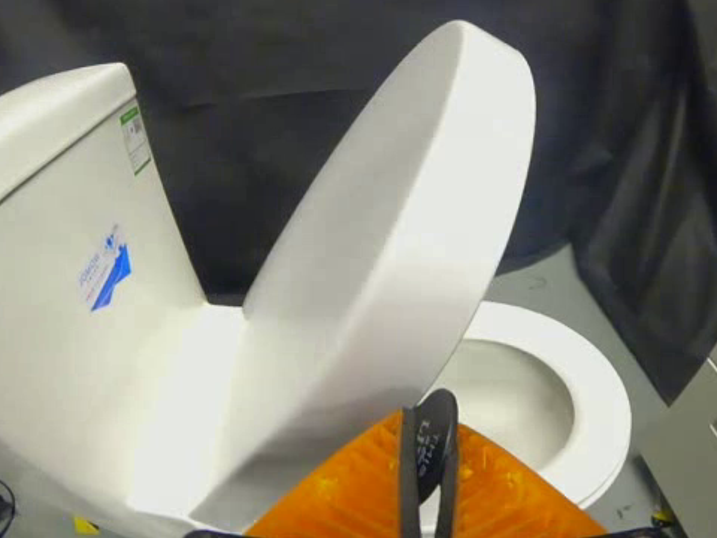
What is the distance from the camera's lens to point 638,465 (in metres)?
0.660

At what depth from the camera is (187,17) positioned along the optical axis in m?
0.852

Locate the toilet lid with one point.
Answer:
(392, 256)

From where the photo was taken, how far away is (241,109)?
0.998 m

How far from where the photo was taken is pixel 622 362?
0.993 metres

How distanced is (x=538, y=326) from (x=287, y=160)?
0.782m

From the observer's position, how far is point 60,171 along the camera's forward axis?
1.017 feet

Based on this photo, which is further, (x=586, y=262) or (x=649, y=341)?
(x=586, y=262)

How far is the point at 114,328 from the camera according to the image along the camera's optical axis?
37.8 centimetres

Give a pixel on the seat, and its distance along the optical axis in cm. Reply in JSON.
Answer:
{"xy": [586, 408], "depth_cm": 41.1}

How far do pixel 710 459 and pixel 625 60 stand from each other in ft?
3.636

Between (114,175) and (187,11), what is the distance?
0.701m

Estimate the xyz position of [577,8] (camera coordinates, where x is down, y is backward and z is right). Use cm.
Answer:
(-73.6, -95.8, 52.4)

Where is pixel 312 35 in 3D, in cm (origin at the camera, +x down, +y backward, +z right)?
(-55.8, -92.4, -11.3)

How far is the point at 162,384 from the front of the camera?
446 millimetres

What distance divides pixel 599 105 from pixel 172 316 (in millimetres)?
1199

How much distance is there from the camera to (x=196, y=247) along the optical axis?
3.901 feet

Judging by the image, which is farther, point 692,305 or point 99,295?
point 692,305

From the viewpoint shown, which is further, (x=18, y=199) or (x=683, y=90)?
(x=683, y=90)
